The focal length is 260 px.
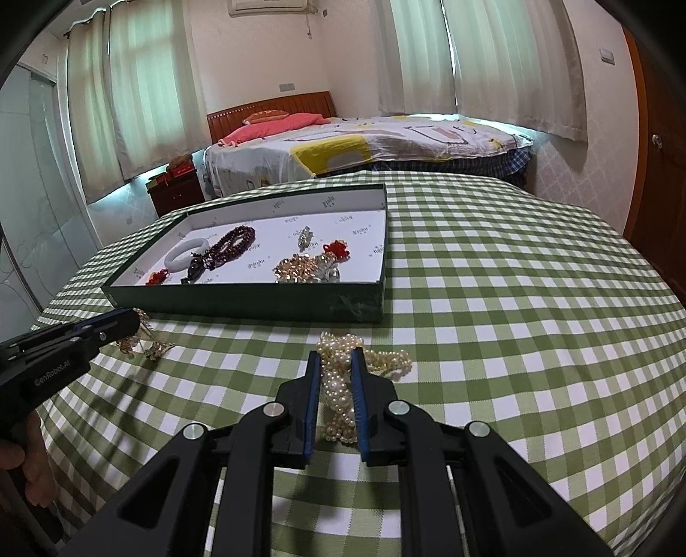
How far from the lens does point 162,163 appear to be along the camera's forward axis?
1796 millimetres

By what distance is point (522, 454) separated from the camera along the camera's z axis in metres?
0.087

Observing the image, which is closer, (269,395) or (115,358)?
(269,395)

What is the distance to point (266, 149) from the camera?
67.2 cm

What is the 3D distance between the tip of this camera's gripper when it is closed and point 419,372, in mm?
51

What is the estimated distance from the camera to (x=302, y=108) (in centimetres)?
227.1

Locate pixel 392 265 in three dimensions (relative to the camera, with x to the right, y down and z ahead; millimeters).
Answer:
(52, -26, 231)

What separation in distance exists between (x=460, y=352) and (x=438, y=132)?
106.3cm

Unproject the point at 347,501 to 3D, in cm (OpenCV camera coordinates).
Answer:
(0.6, 9.4, 9.2)

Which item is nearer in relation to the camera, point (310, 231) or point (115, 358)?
point (115, 358)

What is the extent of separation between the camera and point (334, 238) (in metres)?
0.281

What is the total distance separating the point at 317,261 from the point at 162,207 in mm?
2218

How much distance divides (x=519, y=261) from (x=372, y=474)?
0.227m

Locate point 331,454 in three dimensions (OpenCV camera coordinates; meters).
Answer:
(-0.002, 0.079, 0.113)

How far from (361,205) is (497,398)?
28.0 centimetres

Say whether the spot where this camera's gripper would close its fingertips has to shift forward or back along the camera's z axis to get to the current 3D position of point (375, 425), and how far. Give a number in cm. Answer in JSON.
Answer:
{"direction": "back", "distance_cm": 6.1}

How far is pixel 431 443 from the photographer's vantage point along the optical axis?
0.057 m

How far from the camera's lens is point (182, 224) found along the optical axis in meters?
0.374

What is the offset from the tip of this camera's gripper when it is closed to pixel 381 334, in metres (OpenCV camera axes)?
(0.030, -0.010, 0.041)

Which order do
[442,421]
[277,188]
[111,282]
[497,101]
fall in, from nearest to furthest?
[442,421] < [111,282] < [277,188] < [497,101]

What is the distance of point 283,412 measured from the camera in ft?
0.232

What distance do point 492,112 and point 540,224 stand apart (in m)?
1.438

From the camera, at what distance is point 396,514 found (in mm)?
83

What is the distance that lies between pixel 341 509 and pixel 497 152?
4.382ft

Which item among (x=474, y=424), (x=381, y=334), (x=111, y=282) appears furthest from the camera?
(x=111, y=282)

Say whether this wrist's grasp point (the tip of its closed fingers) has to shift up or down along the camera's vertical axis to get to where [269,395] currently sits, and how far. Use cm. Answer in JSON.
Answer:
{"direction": "down", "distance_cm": 2.4}

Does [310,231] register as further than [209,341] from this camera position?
Yes
